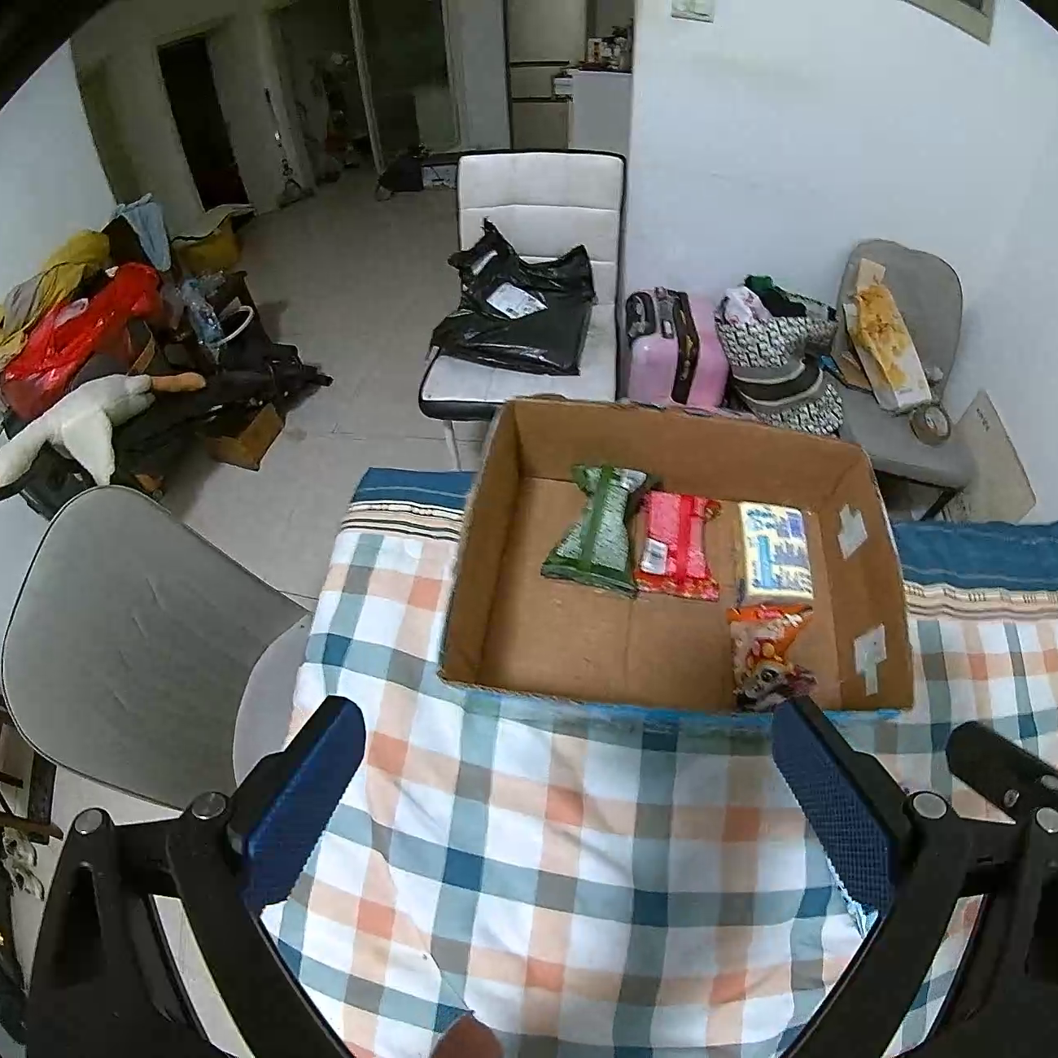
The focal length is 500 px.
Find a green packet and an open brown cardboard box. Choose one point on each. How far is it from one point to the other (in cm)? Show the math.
Green packet: at (595, 530), depth ≈ 41.8 cm
Open brown cardboard box: at (676, 652), depth ≈ 40.9 cm
Difference in the image plane ≈ 12.4 cm
Depth difference = 41.8 − 40.9 = 0.9 cm
Total distance = √(difference in the image plane² + depth difference²) = √(12.4² + 0.9²) = 12.4 cm
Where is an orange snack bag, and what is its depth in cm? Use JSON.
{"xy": [770, 652], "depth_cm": 35.5}
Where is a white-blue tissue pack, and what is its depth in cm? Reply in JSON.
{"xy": [776, 554], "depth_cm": 40.0}
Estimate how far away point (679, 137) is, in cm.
78.5
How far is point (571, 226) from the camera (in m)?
0.988
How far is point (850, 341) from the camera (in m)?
1.036
